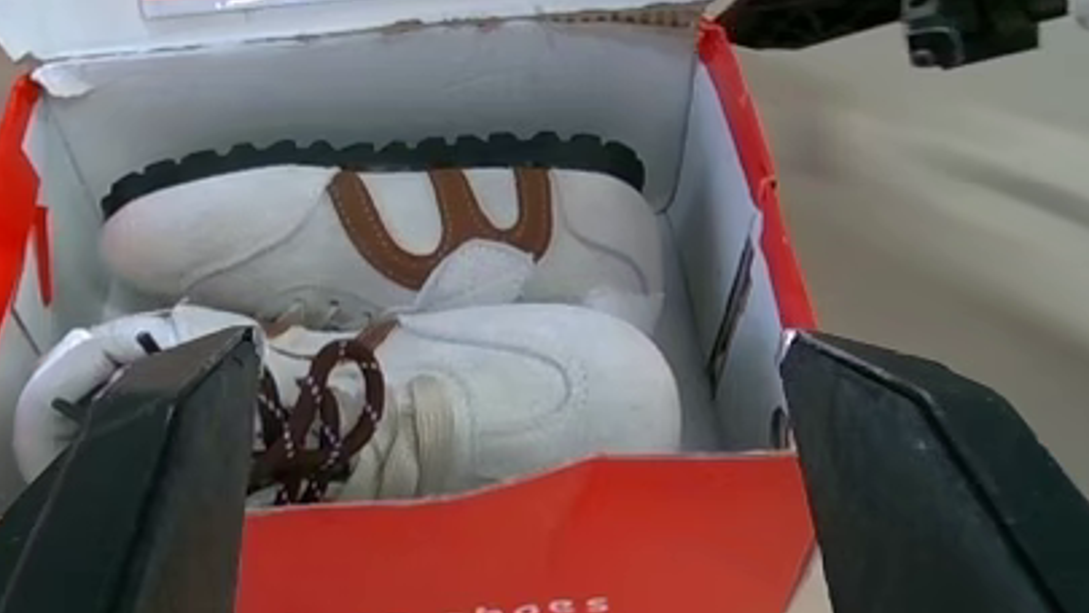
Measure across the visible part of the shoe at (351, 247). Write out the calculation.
Physical size: about 15.4 cm
Edge pixels: (100, 244), (660, 251)
Apparent size = sqrt((660 - 100)^2 + (251 - 244)^2) = 560 px
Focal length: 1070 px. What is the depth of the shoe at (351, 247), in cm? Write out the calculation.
Distance = focal length * physical size / apparent size = 1070 * 15.4 / 560 = 29.4 cm
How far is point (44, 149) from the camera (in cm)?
30.0
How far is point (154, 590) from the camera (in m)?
0.066
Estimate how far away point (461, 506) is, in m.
0.205
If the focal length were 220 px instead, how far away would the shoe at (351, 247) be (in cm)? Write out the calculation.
Distance = focal length * physical size / apparent size = 220 * 15.4 / 560 = 6.0 cm
